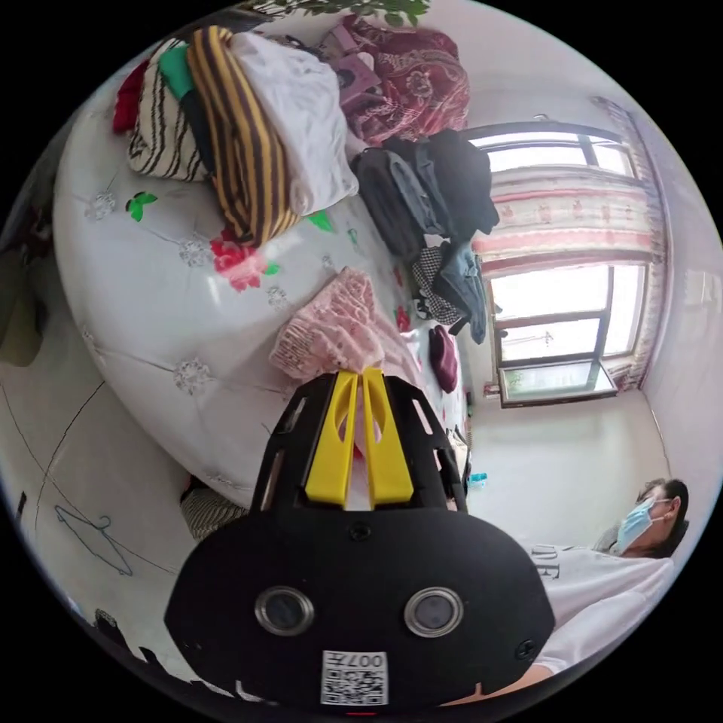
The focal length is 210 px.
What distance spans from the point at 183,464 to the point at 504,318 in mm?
3230

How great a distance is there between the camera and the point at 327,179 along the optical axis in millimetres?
298

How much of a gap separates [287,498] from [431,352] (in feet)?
3.777

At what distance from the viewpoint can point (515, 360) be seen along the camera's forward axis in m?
2.738

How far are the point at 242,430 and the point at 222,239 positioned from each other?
0.256 m

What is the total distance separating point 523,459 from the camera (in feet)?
7.111

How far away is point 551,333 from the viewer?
2.265 m

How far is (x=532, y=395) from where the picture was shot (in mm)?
2372

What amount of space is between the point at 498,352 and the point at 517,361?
0.413 m

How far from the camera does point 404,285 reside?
88.8 centimetres

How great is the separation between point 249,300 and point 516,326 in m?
3.194

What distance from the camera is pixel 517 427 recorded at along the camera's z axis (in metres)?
2.501

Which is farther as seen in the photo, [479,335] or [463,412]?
[463,412]

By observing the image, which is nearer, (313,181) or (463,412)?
(313,181)

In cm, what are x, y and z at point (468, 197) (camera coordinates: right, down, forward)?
(39.5, -63.6, 58.3)

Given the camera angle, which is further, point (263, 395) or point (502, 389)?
point (502, 389)

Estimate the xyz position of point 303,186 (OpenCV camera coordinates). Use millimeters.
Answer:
(-72, -217, 193)

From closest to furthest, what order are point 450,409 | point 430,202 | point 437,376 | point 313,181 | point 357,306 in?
point 313,181
point 357,306
point 430,202
point 437,376
point 450,409

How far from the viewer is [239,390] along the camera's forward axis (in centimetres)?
23.6

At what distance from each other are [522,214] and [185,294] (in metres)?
2.522

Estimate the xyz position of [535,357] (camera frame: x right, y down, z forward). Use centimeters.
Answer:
(262.8, -15.5, 258.0)

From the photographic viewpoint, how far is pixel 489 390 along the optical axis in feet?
9.084

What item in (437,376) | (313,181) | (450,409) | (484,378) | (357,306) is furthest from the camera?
(484,378)
